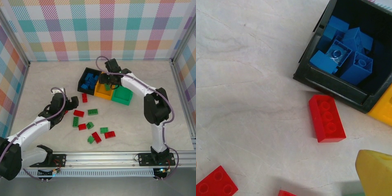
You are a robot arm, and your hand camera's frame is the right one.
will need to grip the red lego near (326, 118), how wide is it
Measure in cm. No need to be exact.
The real width of the red lego near (326, 118) is roughly 4 cm.
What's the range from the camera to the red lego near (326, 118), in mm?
Measured from the camera, the red lego near (326, 118) is 214 mm away.
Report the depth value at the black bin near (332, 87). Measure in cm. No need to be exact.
The estimated depth of the black bin near (332, 87) from the camera is 23 cm.
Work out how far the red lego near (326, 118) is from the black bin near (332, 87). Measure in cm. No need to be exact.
The actual distance between the red lego near (326, 118) and the black bin near (332, 87) is close to 5 cm.
